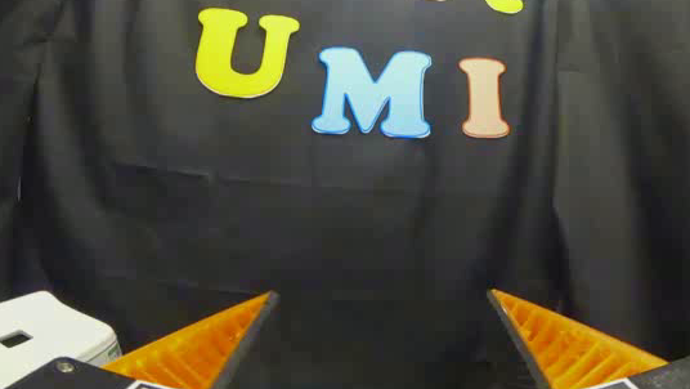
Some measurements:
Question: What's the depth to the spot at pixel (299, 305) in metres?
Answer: Roughly 1.21 m

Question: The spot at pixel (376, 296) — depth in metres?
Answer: Roughly 1.23 m

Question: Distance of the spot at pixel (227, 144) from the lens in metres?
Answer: Roughly 1.22 m

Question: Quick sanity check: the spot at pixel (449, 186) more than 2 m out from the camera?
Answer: No

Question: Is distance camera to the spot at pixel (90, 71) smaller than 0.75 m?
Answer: No

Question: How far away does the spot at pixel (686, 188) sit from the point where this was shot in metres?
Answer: Roughly 0.73 m

